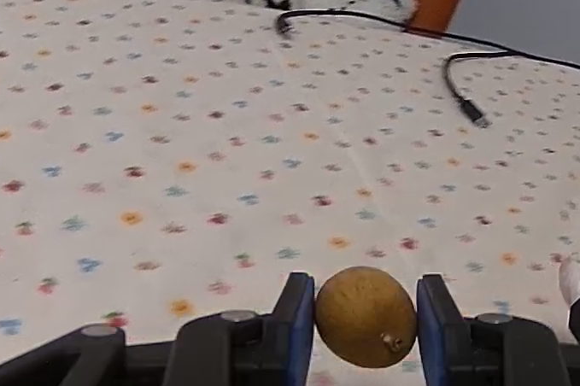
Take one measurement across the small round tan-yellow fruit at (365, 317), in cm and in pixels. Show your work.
True span ≈ 2.3 cm
Endpoints: (365, 266), (365, 366)
Span in pixels = 366 - 266 = 100 px
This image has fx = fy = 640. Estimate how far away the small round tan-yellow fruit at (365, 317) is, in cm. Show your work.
Depth = focal length × true span / span in pixels = 640 × 2.3 / 100 = 14.7 cm
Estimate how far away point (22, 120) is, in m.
0.27
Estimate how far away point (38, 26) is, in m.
0.34
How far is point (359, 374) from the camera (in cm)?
21.6
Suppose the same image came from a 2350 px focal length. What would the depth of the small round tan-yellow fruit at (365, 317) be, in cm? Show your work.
Depth = focal length × true span / span in pixels = 2350 × 2.3 / 100 = 54.0 cm
